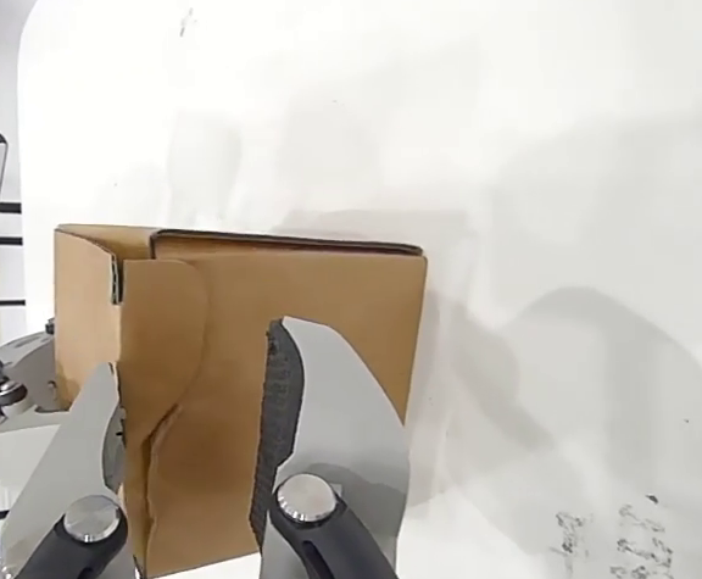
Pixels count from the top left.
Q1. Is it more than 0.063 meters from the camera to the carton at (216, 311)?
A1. yes

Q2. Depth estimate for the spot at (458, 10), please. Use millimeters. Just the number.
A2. 160

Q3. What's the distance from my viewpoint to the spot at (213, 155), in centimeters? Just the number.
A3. 26.0

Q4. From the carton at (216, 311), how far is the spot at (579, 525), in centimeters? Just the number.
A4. 9.3

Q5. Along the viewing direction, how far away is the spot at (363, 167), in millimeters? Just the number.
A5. 187

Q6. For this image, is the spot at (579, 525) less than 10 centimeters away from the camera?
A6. no

